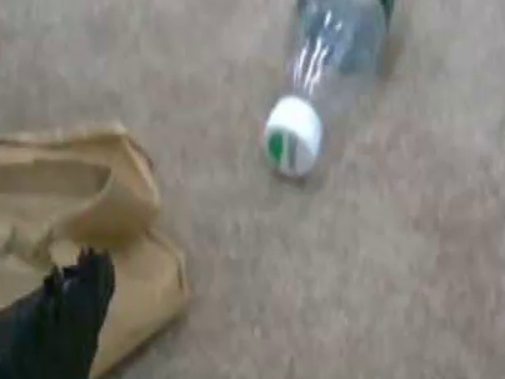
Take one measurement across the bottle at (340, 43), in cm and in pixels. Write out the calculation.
Actual size ≈ 5.9 cm
Endpoints: (290, 29), (381, 54)
Apparent size = √((381 - 290)² + (54 - 29)²) = 94 px
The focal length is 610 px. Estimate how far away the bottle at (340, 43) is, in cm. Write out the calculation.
Distance = focal length × actual size / apparent size = 610 × 5.9 / 94 = 38.3 cm
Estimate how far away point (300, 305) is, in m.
0.32
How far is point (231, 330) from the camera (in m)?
0.31
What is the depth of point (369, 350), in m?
0.30
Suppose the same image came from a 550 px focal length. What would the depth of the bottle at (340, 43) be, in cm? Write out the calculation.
Distance = focal length × actual size / apparent size = 550 × 5.9 / 94 = 34.5 cm
